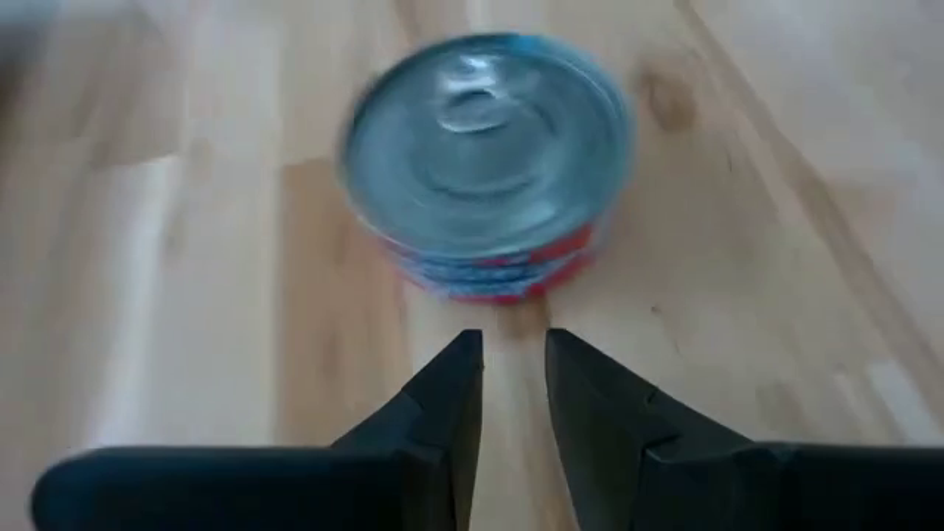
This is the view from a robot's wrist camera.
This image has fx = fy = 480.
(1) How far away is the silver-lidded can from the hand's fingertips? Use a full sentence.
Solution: The distance separating the silver-lidded can from the fingertips is 3.0 inches.
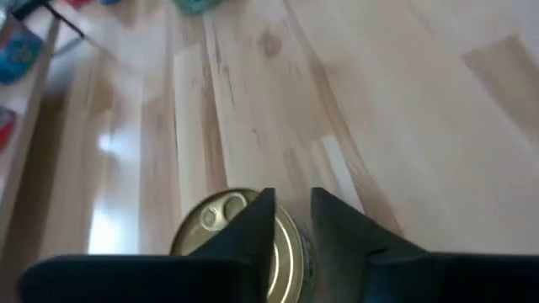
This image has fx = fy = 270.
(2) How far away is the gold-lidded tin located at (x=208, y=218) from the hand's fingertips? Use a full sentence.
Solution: The distance separating the gold-lidded tin from the fingertips is 3.0 inches.
